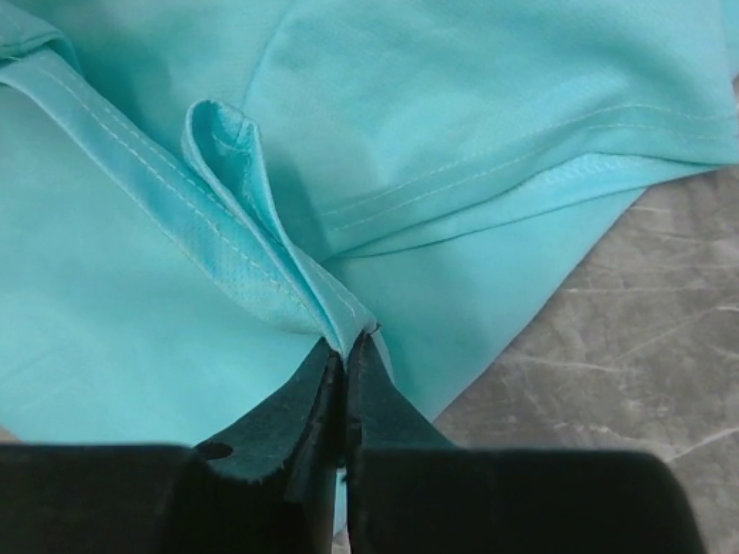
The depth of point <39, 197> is 21.3 centimeters.
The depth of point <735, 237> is 19.4 centimeters.
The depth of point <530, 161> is 18.3 centimeters.
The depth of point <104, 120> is 15.2 centimeters.
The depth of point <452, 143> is 18.5 centimeters.
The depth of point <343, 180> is 18.8 centimeters.
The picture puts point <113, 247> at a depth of 21.2 centimeters.
